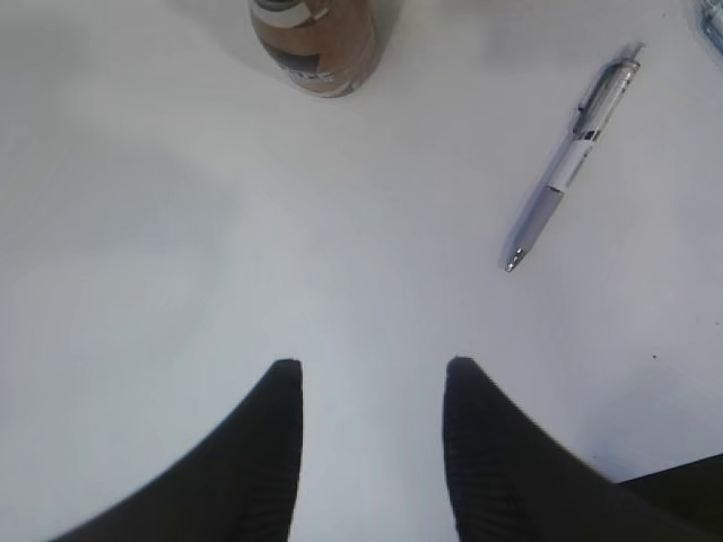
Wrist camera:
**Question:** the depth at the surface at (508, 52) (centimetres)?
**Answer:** 33.2 cm

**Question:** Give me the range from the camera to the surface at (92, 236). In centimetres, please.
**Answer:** 36.7 cm

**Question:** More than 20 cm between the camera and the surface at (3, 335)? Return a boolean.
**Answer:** True

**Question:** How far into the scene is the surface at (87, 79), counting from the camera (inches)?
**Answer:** 14.1 in

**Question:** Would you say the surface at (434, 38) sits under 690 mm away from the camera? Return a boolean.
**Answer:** True

